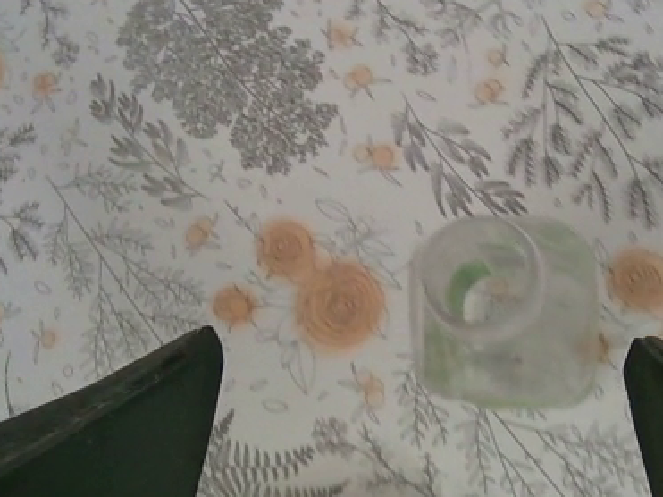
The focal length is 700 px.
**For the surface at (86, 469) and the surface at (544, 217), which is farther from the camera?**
surface at (544, 217)

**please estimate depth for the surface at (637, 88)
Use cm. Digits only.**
32.2

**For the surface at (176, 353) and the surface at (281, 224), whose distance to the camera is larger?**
surface at (281, 224)

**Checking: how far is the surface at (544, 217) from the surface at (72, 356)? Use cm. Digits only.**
25.5

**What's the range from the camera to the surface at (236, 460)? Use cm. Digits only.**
34.5

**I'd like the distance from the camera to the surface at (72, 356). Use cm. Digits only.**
39.1

